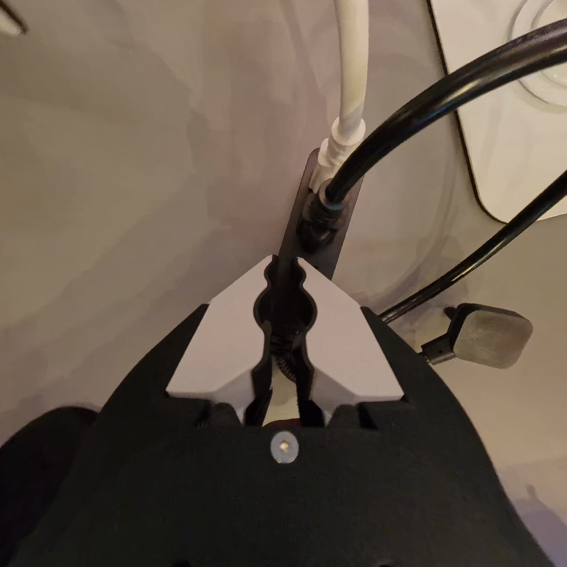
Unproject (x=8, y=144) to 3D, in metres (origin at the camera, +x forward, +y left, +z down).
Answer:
(0.176, 0.203, -0.103)

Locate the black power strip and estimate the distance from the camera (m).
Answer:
(324, 260), 0.158 m

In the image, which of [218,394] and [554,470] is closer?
[218,394]

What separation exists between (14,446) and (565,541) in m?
0.406

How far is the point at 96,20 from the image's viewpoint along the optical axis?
0.174 metres

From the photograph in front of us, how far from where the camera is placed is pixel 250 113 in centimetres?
17.6

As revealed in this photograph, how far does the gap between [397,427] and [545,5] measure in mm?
293

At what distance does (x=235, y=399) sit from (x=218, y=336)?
2.2 centimetres

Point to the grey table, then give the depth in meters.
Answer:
(122,153), 0.176 meters

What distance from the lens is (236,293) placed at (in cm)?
10.1

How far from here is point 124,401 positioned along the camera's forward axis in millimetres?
61

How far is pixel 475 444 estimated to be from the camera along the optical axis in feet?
0.177

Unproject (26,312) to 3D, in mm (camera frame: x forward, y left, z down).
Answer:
(178, 192, 22)

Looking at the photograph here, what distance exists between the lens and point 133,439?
0.054 metres

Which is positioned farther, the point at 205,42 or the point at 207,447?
the point at 205,42

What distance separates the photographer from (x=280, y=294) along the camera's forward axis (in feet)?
0.531

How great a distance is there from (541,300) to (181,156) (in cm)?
28.8

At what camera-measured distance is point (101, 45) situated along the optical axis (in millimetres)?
175

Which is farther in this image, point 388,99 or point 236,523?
point 388,99
